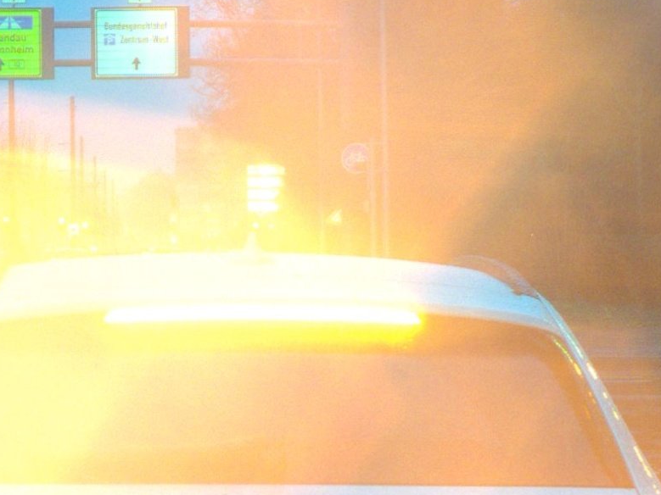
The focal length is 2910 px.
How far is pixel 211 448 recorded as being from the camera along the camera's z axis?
4.88m

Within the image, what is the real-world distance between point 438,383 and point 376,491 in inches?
8.4

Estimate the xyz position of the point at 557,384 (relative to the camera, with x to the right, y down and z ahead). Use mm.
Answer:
(387, 233, 5002)

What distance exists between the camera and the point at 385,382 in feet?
16.2

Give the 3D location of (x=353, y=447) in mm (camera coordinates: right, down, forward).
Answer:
(39, 337, 4932)

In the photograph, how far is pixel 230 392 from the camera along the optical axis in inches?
194

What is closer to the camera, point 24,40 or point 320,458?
point 320,458

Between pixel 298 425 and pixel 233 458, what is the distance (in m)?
0.12

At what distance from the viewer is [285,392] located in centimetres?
492

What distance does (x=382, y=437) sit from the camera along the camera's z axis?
494 centimetres

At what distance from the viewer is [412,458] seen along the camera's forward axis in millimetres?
4880

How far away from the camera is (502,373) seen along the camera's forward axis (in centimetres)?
489

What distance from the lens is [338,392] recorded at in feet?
16.2

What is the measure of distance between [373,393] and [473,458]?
0.20 m

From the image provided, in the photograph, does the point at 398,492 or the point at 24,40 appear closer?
the point at 398,492

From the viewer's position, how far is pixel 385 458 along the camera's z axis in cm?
490

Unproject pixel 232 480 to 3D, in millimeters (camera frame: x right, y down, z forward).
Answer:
(-165, 390, 4884)

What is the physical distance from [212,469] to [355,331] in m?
0.44

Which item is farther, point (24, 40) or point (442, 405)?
point (24, 40)

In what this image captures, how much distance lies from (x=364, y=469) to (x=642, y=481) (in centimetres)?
48

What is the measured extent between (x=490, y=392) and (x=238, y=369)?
0.43 meters
